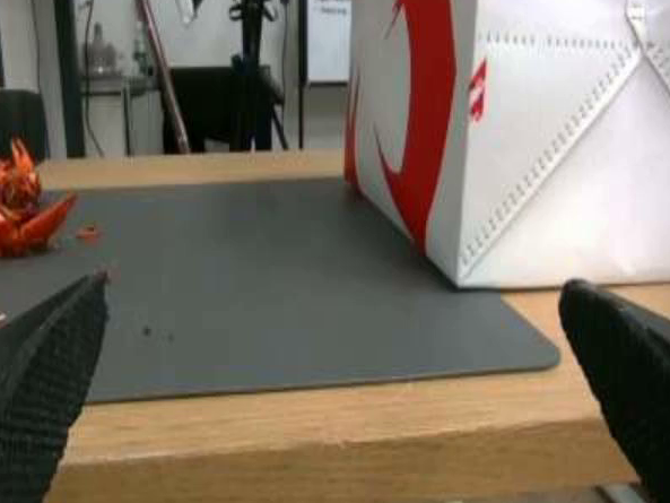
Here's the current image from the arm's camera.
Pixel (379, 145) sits 389 mm from the camera.
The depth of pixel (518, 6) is 257 mm.
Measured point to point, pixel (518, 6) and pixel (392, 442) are 166 mm apart.
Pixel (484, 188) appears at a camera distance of 268 mm.
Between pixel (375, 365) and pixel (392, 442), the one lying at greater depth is pixel (375, 365).
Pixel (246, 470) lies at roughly 165 mm from the camera.
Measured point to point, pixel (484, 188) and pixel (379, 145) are 132 mm apart.
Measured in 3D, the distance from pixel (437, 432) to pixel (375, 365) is 40 mm.
